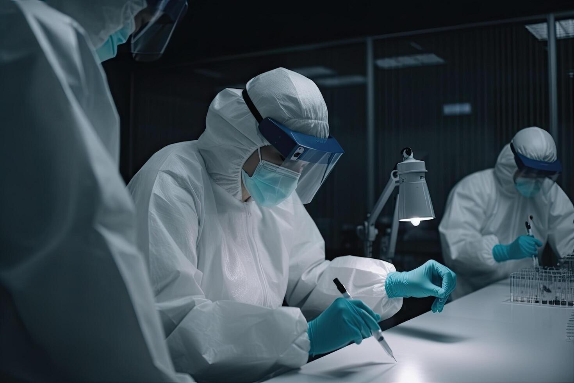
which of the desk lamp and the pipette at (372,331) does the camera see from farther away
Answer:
The desk lamp.
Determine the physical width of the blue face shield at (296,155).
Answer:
0.24 meters.
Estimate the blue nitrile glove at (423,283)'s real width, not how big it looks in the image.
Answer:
0.11 meters.
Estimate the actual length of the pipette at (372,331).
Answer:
0.18 meters.
